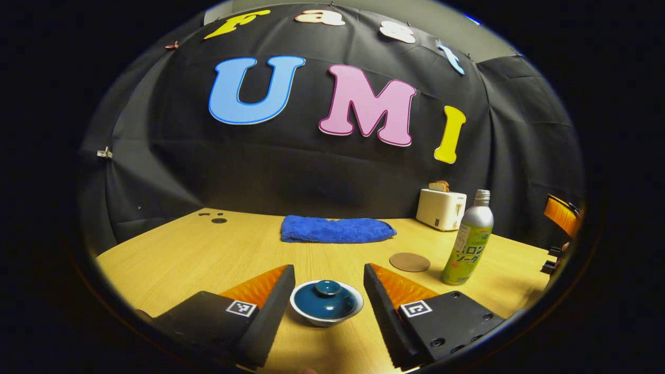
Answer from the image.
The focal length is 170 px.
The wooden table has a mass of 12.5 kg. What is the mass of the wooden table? 12.5 kg
is the camera less than 100 cm away from the point at x=442, y=95
True or false? True.
am i right that the table at x=192, y=254 is further from camera than the round cork coaster at x=410, y=262
True or false? False.
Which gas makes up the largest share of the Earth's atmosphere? Nitrogen
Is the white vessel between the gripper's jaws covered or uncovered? Covered
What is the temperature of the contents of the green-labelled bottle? The temperature of the contents cannot be determined from the photo.
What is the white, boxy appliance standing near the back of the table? A toaster
What's the depth to the point at x=197, y=241? Answer in a sentence. The camera sees the point at x=197, y=241 at a depth of 28.4 cm.
Which is closer to the camera if you compare the folded blue towel at x=336, y=229 and the blue-glazed teacup at x=326, y=304? Answer in a sentence. Comparing how far the folded blue towel at x=336, y=229 and the blue-glazed teacup at x=326, y=304 are from the camera, the nearer is the blue-glazed teacup.
